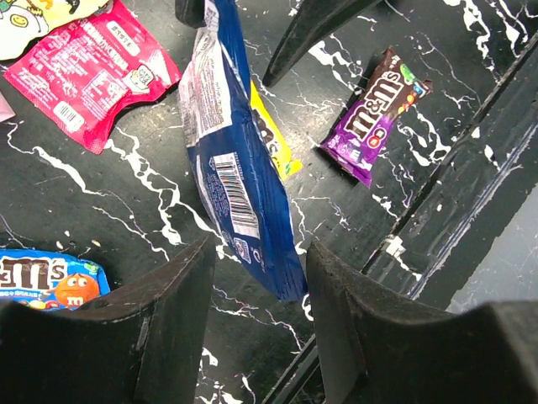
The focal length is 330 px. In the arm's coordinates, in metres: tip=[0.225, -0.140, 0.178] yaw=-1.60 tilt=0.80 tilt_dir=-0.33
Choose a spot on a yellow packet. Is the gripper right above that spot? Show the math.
Yellow packet: at (279, 151)
Where the gripper would land: (258, 246)
Offset right in the image ≈ 0.056 m
Offset up in the image ≈ 0.049 m
Image right, in the arm's axes = (cos(yaw), sin(yaw)) = (cos(-1.60), sin(-1.60)) = (-0.029, -1.000)
Image up, in the arm's axes = (-sin(yaw), cos(yaw)) = (1.000, -0.029)
Move = offset right × image right + offset up × image up = 0.056 × (-0.029, -1.000) + 0.049 × (1.000, -0.029) = (0.047, -0.057) m
New position = tip + move = (0.225, -0.140) + (0.047, -0.057) = (0.272, -0.197) m
Distance to move = √(0.047² + (-0.057)²) = 0.074 m
Lined up (within 0.02 m)? 0.074 ≥ 0.02, so no
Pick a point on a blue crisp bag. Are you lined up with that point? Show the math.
Blue crisp bag: at (241, 189)
Where the gripper would land: (258, 246)
Offset right in the image ≈ -0.008 m
Offset up in the image ≈ 0.026 m
Image right, in the arm's axes = (cos(yaw), sin(yaw)) = (cos(-1.60), sin(-1.60)) = (-0.029, -1.000)
Image up, in the arm's axes = (-sin(yaw), cos(yaw)) = (1.000, -0.029)
Move = offset right × image right + offset up × image up = -0.008 × (-0.029, -1.000) + 0.026 × (1.000, -0.029) = (0.026, 0.007) m
New position = tip + move = (0.225, -0.140) + (0.026, 0.007) = (0.251, -0.133) m
Distance to move = √(0.026² + 0.007²) = 0.027 m
Lined up (within 0.02 m)? 0.027 ≥ 0.02, so no
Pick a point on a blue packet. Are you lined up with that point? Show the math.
Blue packet: at (39, 279)
Where the gripper would land: (258, 246)
Offset right in the image ≈ -0.134 m
Offset up in the image ≈ -0.050 m
Image right, in the arm's axes = (cos(yaw), sin(yaw)) = (cos(-1.60), sin(-1.60)) = (-0.029, -1.000)
Image up, in the arm's axes = (-sin(yaw), cos(yaw)) = (1.000, -0.029)
Move = offset right × image right + offset up × image up = -0.134 × (-0.029, -1.000) + (-0.050) × (1.000, -0.029) = (-0.046, 0.135) m
New position = tip + move = (0.225, -0.140) + (-0.046, 0.135) = (0.179, -0.005) m
Distance to move = √((-0.046)² + 0.135²) = 0.143 m
Lined up (within 0.02 m)? 0.143 ≥ 0.02, so no
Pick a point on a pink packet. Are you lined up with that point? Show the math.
Pink packet: at (97, 65)
Where the gripper would land: (258, 246)
Offset right in the image ≈ -0.088 m
Offset up in the image ≈ 0.114 m
Image right, in the arm's axes = (cos(yaw), sin(yaw)) = (cos(-1.60), sin(-1.60)) = (-0.029, -1.000)
Image up, in the arm's axes = (-sin(yaw), cos(yaw)) = (1.000, -0.029)
Move = offset right × image right + offset up × image up = -0.088 × (-0.029, -1.000) + 0.114 × (1.000, -0.029) = (0.117, 0.085) m
New position = tip + move = (0.225, -0.140) + (0.117, 0.085) = (0.342, -0.055) m
Distance to move = √(0.117² + 0.085²) = 0.145 m
Lined up (within 0.02 m)? 0.145 ≥ 0.02, so no
